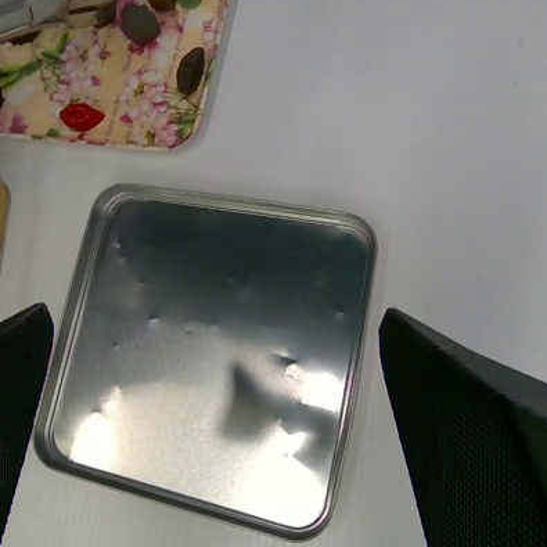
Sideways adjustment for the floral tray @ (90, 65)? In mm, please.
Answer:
Left by 97 millimeters
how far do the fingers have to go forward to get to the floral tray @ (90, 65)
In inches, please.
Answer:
Around 11.1 inches
